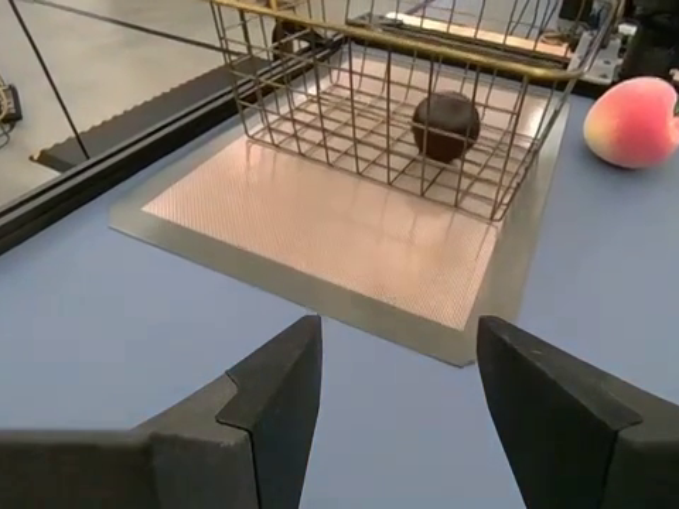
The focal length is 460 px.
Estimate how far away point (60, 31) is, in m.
3.15
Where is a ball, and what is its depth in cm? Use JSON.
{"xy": [446, 112], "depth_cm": 36.4}
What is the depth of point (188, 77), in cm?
270.5
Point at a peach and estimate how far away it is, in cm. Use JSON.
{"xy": [635, 125], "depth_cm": 38.4}
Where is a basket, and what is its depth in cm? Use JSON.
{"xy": [376, 55], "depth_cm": 60.7}
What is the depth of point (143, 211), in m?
0.34
